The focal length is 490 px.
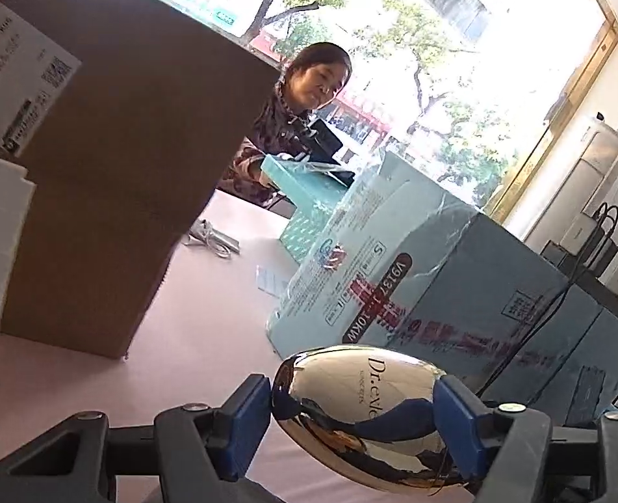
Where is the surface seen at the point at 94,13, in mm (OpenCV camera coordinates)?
(-140, -152, 265)

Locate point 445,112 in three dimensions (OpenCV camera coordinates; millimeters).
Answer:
(1174, -1221, 4023)

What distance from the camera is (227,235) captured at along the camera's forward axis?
86.4cm

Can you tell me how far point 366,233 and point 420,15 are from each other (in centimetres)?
396.3

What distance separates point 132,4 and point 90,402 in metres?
0.30

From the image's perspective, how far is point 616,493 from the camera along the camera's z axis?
5.7 cm

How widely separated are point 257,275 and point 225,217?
0.21 m

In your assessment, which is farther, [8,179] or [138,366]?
[138,366]

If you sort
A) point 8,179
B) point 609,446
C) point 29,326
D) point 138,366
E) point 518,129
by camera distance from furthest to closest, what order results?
point 518,129 → point 138,366 → point 29,326 → point 8,179 → point 609,446

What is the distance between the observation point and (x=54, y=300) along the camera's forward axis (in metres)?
0.36

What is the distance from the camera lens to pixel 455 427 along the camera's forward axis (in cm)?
11.9

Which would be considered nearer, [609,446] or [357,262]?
[609,446]

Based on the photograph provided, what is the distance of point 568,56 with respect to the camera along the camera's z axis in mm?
2892

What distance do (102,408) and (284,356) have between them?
0.28m

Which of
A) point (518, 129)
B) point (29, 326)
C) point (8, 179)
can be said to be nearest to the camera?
point (8, 179)

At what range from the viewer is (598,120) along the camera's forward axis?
7.124ft

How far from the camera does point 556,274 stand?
0.61m

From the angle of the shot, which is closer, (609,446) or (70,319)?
(609,446)

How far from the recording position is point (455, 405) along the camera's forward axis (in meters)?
0.12

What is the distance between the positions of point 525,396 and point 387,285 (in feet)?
1.62

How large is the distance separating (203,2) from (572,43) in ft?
8.81

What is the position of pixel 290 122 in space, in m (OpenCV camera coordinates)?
(-0.062, -0.412, 1.518)

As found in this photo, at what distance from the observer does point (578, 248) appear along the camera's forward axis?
66.9 cm
